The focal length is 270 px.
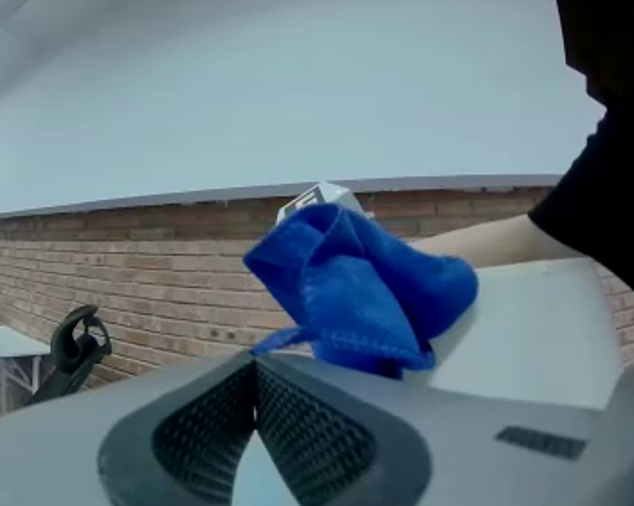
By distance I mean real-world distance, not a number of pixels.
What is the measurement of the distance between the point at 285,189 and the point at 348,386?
2.609 feet

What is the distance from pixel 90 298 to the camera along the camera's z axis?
0.948 metres

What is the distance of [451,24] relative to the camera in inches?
33.33

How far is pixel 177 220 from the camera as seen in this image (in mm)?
964

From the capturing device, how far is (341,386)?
0.088 meters

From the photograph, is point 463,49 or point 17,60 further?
point 17,60

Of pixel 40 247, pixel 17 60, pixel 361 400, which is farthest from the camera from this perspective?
pixel 17 60

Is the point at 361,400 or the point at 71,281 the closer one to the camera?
the point at 361,400

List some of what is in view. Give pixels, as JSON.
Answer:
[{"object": "shade", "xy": [543, 330]}, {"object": "cloth", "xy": [362, 285]}]

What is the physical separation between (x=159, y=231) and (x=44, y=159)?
94.0 cm

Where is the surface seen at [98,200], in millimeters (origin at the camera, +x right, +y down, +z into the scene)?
(-888, -198, 866)

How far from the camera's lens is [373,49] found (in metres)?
0.853

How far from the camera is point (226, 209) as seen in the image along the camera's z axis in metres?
0.949

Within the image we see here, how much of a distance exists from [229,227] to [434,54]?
986mm

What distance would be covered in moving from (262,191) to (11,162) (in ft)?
5.974

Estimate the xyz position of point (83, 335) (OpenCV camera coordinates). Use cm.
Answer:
(-71.0, 29.1, 64.9)

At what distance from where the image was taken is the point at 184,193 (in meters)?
0.845

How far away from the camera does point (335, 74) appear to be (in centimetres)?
84.9
